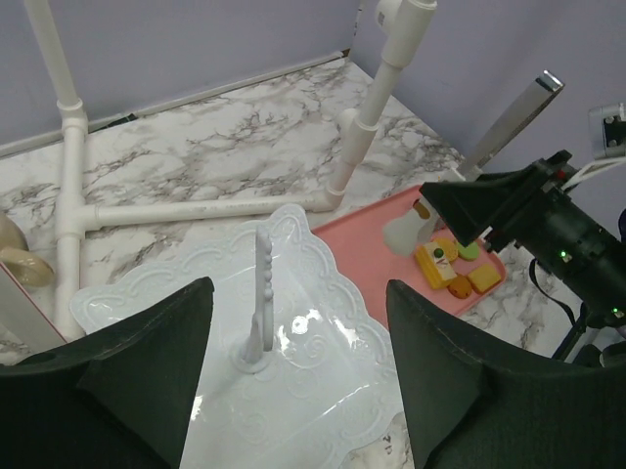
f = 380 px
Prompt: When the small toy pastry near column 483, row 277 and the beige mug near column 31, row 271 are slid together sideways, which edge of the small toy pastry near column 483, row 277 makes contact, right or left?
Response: Left

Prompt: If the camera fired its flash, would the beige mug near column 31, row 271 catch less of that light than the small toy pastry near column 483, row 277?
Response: No

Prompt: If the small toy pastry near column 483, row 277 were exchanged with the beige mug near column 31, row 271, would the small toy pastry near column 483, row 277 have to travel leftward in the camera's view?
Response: Yes

